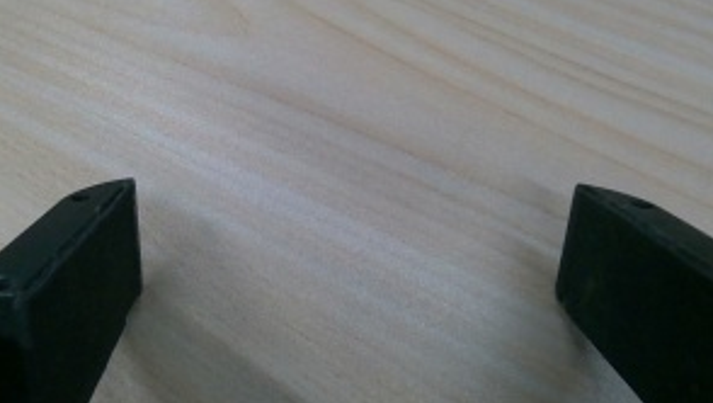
(1) Depth estimate for the surface at (90, 224), please.
Solution: Approximately 2.7 inches
(2) nearer the camera? the surface at (408, 362) or the surface at (631, 171)
Solution: The surface at (408, 362)
(3) What's the depth of the surface at (56, 134) in this frame?
Solution: Approximately 4.4 inches
(4) From where this photo was taken, how far away is the surface at (323, 285)?
Solution: Approximately 4.1 inches
(5) Quick one: how much further out is the surface at (672, 59) than the surface at (539, 350)?
Solution: Approximately 1.4 inches
